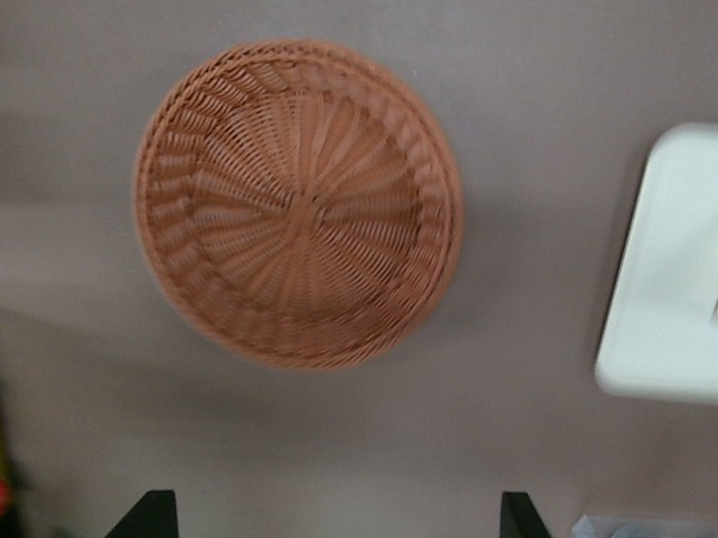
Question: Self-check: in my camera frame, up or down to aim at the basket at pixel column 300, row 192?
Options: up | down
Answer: up

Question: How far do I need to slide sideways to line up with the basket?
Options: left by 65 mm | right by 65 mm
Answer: left by 65 mm

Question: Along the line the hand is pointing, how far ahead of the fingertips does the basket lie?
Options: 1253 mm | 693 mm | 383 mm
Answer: 383 mm

